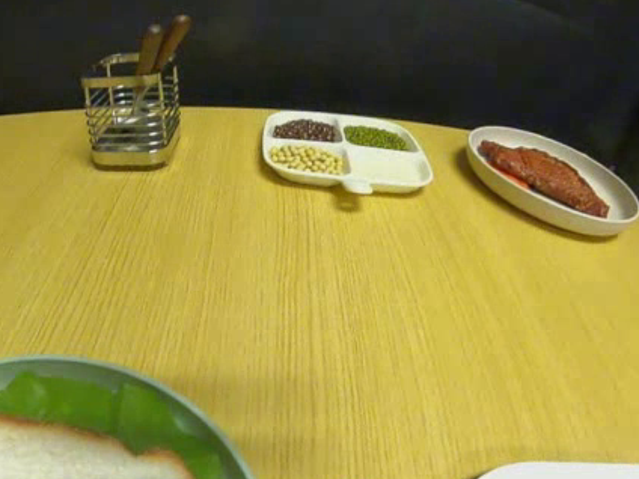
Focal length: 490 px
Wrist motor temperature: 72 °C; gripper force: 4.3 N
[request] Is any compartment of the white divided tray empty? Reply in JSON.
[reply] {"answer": "yes"}
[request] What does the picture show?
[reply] A wooden table holds a metal basket of utensils, a divided tray of beans, a dish with a reddish-brown piece of meat, and a plate with bread and something green.
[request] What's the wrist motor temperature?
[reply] The wrist motor temperature is 72 °C.
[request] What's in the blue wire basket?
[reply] The wire basket is silver metal, not blue, and it holds utensils with brown handles.
[request] For this image, determine the depth of the round wooden desk near (299, 311).
[reply] 29.7 centimeters.
